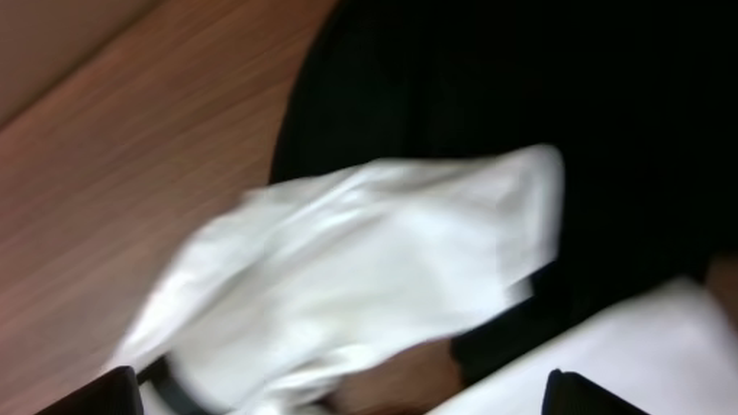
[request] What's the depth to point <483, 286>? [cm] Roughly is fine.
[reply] About 28 cm
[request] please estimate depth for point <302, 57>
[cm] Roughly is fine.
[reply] About 34 cm
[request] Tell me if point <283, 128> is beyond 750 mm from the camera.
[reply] No
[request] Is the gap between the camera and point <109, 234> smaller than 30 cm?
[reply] No
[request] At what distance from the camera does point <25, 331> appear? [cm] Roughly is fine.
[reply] About 41 cm
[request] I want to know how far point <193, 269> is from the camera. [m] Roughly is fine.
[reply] About 0.34 m
